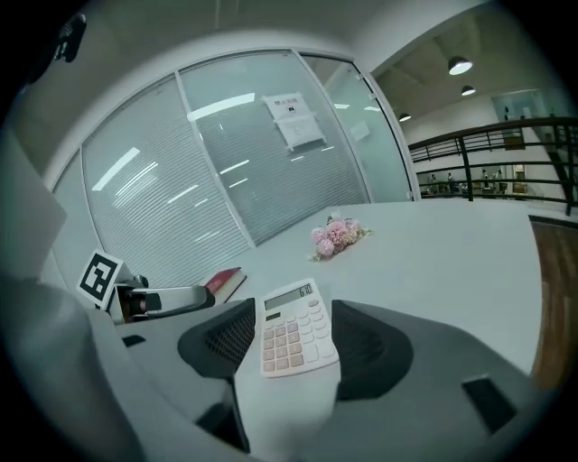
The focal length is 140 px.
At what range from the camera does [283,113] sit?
0.850m

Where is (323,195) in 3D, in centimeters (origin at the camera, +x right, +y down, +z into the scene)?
(26.1, -31.3, 106.3)

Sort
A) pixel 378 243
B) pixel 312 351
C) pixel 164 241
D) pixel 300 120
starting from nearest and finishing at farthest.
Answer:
pixel 312 351
pixel 378 243
pixel 164 241
pixel 300 120

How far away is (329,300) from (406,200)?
2.064 metres

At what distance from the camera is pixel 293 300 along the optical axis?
0.787 ft

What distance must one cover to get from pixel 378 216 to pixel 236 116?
3.643ft

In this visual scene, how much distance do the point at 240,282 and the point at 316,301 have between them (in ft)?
1.206

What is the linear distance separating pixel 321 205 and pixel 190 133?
111.9cm

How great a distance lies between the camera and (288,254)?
543 mm

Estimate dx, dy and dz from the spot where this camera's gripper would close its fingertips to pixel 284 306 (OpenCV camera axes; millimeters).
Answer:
(-7, 82, 130)

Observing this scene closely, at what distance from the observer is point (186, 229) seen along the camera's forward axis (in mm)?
774

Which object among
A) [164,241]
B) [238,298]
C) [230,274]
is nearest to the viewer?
[238,298]

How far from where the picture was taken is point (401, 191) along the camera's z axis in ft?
4.797

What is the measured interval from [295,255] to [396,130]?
2.148 metres

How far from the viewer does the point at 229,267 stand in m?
0.740

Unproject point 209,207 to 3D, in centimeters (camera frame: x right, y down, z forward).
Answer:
(-53.9, -17.7, 80.8)

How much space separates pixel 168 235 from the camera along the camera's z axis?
2.412 feet

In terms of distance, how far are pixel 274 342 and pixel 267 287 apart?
20.6 cm

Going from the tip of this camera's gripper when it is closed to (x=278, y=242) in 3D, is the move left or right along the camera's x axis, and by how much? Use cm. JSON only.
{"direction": "left", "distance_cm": 6.6}

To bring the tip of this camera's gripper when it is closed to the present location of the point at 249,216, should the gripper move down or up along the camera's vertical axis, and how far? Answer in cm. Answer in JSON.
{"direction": "up", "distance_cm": 17.5}

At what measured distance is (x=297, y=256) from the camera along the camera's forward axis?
0.490 metres

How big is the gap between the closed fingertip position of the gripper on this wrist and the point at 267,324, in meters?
0.163

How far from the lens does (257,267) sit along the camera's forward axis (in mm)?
566

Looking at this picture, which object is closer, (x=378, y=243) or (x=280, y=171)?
(x=378, y=243)

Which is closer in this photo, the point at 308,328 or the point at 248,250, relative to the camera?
the point at 308,328

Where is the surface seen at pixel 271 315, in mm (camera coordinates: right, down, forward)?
(-38, 153, 233)

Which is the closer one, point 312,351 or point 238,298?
point 312,351
